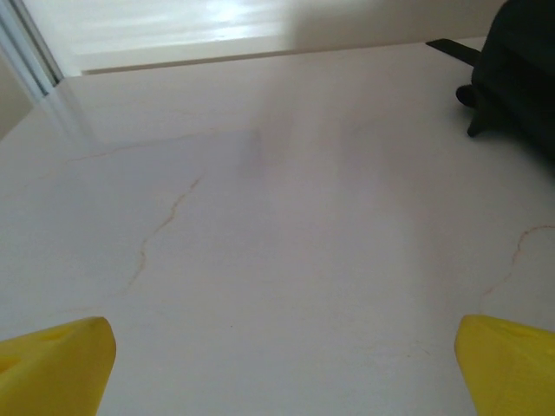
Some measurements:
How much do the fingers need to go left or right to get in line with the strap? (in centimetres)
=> Maybe 19.9 centimeters right.
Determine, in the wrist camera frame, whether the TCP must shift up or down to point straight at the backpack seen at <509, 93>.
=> Up, in its own frame.
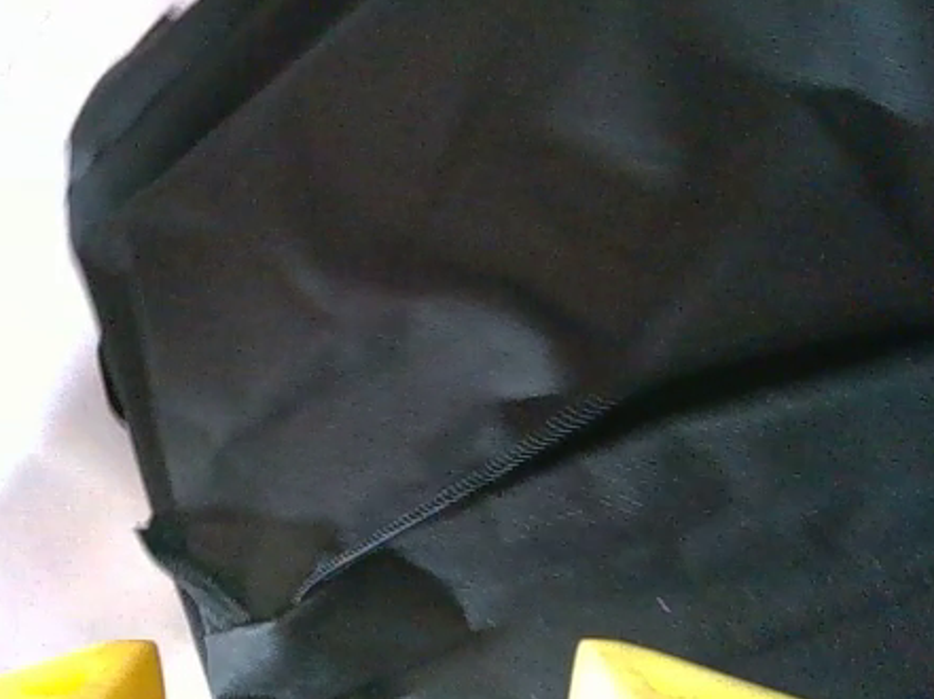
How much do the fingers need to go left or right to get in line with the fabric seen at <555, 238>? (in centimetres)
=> Maybe 4.5 centimeters right.
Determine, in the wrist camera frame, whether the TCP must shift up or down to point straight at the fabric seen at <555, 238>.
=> Up, in its own frame.
